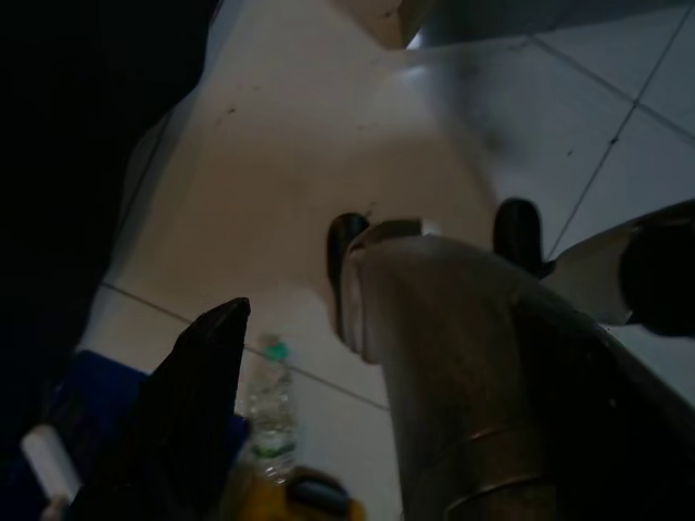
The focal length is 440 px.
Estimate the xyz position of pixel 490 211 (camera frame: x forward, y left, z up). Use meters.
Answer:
(0.617, -0.199, 0.074)

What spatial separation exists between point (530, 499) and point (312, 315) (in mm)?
535

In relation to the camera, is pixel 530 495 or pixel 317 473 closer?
pixel 530 495

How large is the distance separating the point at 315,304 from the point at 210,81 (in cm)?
32.6

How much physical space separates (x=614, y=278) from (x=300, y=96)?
1.403 feet

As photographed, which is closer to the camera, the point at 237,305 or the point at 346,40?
the point at 237,305

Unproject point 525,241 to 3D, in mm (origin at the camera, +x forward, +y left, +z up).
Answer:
(602, -243, 30)

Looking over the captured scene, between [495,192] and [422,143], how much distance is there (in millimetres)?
125

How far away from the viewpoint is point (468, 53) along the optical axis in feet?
1.931

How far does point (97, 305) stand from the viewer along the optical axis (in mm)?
583

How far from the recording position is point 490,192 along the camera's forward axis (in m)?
0.614

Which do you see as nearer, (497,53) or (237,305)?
(237,305)

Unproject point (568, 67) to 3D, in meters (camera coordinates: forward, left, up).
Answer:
(0.600, -0.305, 0.272)

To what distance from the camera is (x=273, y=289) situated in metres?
0.602

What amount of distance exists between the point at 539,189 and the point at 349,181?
27.1 cm

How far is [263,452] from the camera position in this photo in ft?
1.865

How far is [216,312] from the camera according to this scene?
95 millimetres

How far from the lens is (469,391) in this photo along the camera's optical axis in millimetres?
108

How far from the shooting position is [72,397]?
1.877ft

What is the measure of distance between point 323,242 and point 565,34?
0.439 metres

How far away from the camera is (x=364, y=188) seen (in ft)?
1.969
